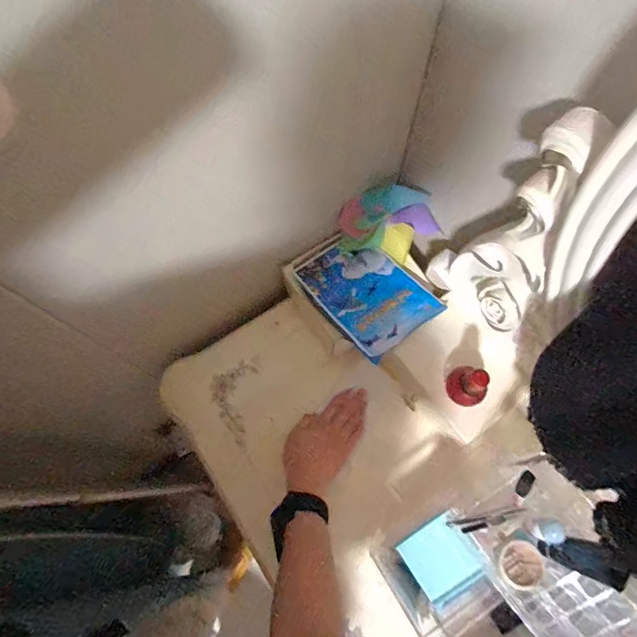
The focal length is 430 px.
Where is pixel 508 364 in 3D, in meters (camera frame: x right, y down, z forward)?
(0.256, 0.062, 0.574)

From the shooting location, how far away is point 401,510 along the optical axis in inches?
24.27

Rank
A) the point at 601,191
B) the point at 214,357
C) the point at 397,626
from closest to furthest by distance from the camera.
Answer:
the point at 601,191, the point at 397,626, the point at 214,357

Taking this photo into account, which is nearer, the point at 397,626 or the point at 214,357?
the point at 397,626

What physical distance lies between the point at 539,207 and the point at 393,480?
427 millimetres

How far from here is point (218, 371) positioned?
0.69 metres

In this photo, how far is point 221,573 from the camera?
44.15 inches

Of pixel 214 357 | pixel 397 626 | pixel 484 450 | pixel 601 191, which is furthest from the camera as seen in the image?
pixel 214 357

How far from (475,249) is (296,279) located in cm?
27.2

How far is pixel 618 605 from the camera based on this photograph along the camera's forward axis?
43.0 centimetres

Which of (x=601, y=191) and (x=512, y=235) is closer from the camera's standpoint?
(x=601, y=191)

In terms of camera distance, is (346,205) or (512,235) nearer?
(512,235)

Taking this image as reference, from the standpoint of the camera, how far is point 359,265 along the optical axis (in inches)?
26.27

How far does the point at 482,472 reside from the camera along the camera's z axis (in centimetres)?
61.4

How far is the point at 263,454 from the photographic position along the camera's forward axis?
2.219ft

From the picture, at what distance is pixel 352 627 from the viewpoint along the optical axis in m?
0.56

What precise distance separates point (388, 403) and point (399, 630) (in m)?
0.30

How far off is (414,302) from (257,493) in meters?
0.38

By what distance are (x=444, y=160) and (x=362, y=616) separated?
0.62 m

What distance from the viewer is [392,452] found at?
643mm

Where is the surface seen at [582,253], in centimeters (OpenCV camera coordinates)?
(22.2, -5.4, 35.6)

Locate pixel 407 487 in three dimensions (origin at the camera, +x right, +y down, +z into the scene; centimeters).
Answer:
(13.1, 25.0, 62.7)
